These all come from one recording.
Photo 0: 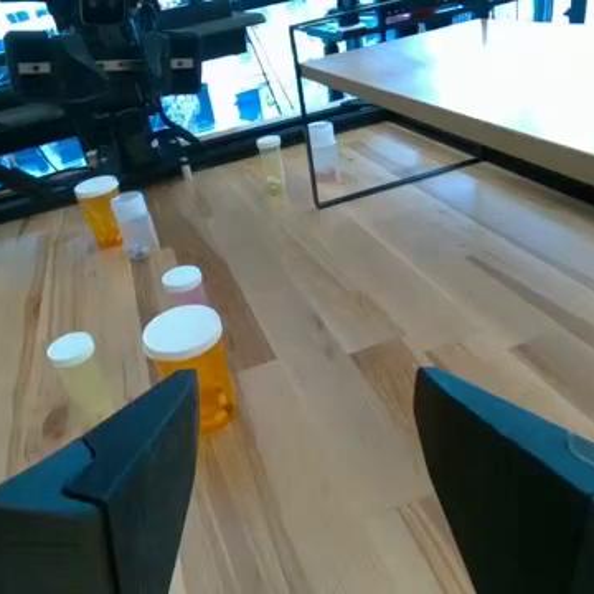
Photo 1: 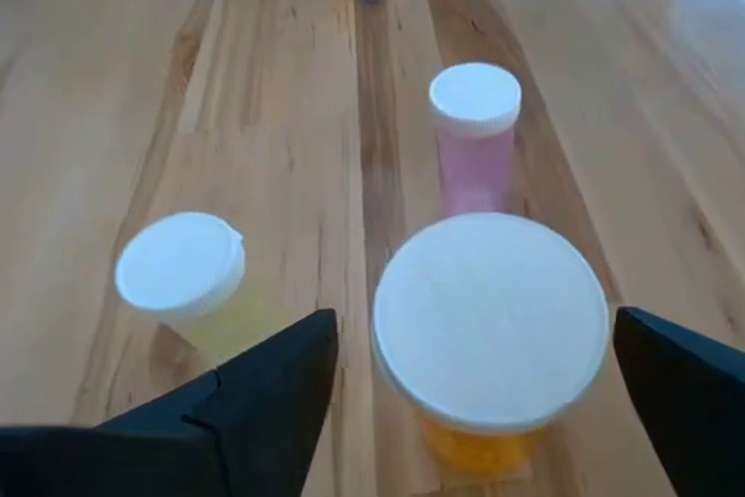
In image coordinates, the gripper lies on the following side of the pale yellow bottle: right.
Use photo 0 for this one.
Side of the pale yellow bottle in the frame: left.
